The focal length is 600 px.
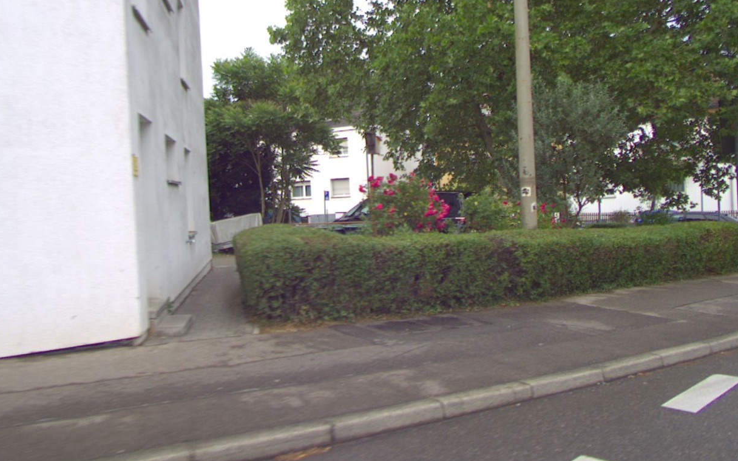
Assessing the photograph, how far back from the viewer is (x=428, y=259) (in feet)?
27.1

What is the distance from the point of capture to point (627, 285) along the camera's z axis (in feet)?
37.6

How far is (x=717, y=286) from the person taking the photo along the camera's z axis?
1170 centimetres

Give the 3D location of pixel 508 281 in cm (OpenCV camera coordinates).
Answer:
(208, 73, 949)

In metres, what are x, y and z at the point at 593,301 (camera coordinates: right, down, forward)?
(3.44, 1.05, 9.90)

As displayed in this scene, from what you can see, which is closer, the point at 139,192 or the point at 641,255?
the point at 139,192

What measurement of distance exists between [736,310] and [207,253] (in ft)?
32.0

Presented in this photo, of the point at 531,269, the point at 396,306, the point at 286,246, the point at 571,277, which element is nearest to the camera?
the point at 286,246

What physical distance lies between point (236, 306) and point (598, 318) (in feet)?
16.2

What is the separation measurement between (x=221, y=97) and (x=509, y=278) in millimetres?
21446

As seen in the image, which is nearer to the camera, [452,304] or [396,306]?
[396,306]

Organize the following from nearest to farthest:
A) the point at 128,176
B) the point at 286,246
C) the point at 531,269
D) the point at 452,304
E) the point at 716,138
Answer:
the point at 128,176, the point at 286,246, the point at 452,304, the point at 531,269, the point at 716,138

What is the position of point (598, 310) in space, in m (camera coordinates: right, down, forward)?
(3.15, 1.06, 8.87)

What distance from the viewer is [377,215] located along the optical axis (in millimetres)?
9690

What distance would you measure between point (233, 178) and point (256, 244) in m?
22.7

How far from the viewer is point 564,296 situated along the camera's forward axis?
10.2 meters

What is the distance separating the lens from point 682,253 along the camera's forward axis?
1260 centimetres

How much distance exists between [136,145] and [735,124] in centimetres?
1727

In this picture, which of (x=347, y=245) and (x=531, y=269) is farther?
(x=531, y=269)

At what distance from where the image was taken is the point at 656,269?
12.1 meters

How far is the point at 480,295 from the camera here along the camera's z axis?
9.12 meters

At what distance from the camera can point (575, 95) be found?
13609 mm

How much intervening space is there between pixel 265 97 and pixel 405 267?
2193cm
